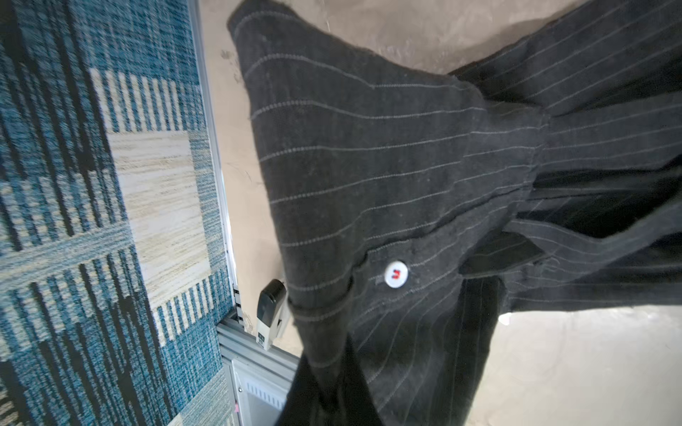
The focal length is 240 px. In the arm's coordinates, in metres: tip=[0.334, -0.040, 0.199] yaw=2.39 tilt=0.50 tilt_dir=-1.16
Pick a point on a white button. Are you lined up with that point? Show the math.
White button: at (396, 269)
Where the gripper would land: (404, 212)
Error right in the picture ≈ 0.019 m, ignoring height (the point only appears left of the landing spot because of the viewpoint)
Error up in the picture ≈ 0.016 m, ignoring height (the point only appears below the landing spot because of the viewpoint)
Picture right, in the arm's axes = (cos(yaw), sin(yaw)) = (cos(2.39), sin(2.39)) = (-0.731, 0.683)
Picture up, in the arm's axes = (-sin(yaw), cos(yaw)) = (-0.683, -0.731)
Move = error right × picture right + error up × picture up = 0.019 × (-0.731, 0.683) + 0.016 × (-0.683, -0.731) = (-0.025, 0.001) m
New position = tip + move = (0.334, -0.040) + (-0.025, 0.001) = (0.309, -0.039) m
Length of the move = √((-0.025)² + 0.001²) = 0.025 m
Lined up (within 0.02 m)? 0.025 ≥ 0.02, so no
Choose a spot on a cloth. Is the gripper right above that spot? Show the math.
Cloth: at (501, 173)
Where the gripper would land: (404, 212)
Error right in the picture ≈ 0.070 m
Error up in the picture ≈ 0.051 m
Picture right, in the arm's axes = (cos(yaw), sin(yaw)) = (cos(2.39), sin(2.39)) = (-0.731, 0.683)
Picture up, in the arm's axes = (-sin(yaw), cos(yaw)) = (-0.683, -0.731)
Move = error right × picture right + error up × picture up = 0.070 × (-0.731, 0.683) + 0.051 × (-0.683, -0.731) = (-0.086, 0.011) m
New position = tip + move = (0.334, -0.040) + (-0.086, 0.011) = (0.248, -0.029) m
Length of the move = √((-0.086)² + 0.011²) = 0.087 m
Lined up (within 0.02 m)? 0.087 ≥ 0.02, so no
